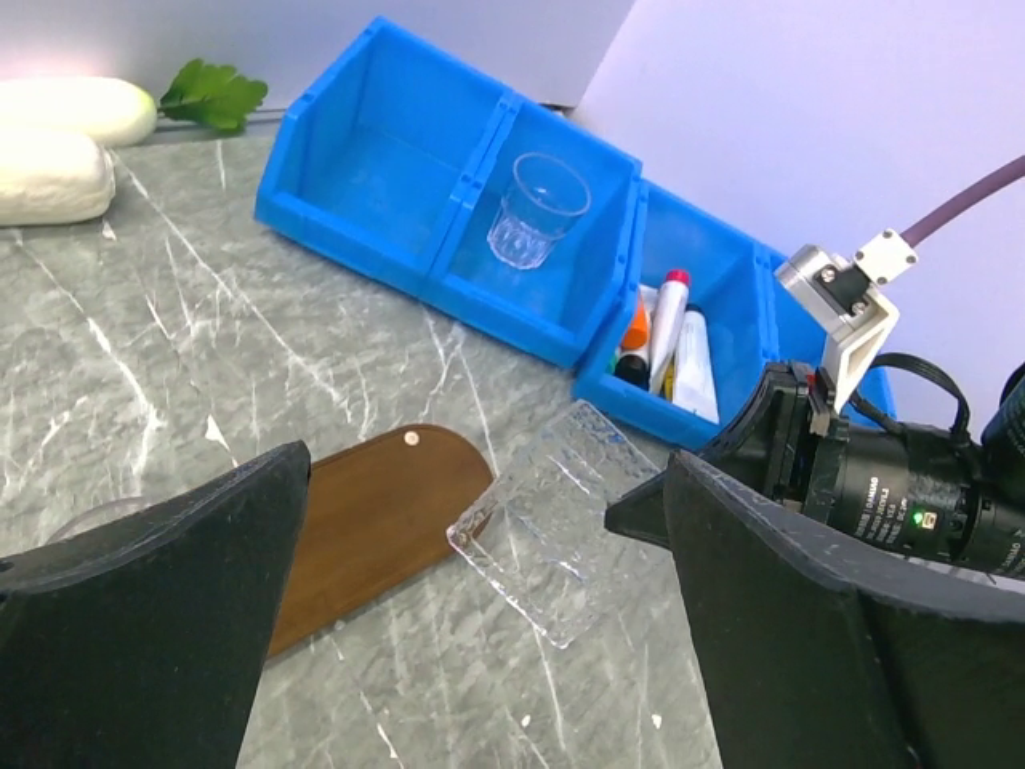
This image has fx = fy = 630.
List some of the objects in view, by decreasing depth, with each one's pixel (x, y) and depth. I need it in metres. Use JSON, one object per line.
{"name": "white tube", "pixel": [647, 293], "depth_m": 0.699}
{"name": "blue plastic bin", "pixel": [731, 273], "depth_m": 0.681}
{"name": "white bottle with red cap", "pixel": [673, 293], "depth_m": 0.661}
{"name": "blue plastic bin", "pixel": [372, 167], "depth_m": 0.654}
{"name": "blue plastic bin", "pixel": [553, 313], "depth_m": 0.645}
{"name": "clear plastic cup", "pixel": [545, 197], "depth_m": 0.643}
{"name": "white tube", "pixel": [631, 367], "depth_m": 0.607}
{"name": "orange bottle", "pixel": [636, 335], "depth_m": 0.604}
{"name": "white tube", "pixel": [694, 391], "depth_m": 0.595}
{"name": "green leaf", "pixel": [202, 93], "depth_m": 0.554}
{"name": "white vegetable", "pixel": [112, 112], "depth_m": 0.519}
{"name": "clear plastic container", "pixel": [538, 535], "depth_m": 0.505}
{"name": "white vegetable", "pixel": [47, 177], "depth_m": 0.435}
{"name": "brown wooden cutting board", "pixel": [380, 511], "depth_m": 0.434}

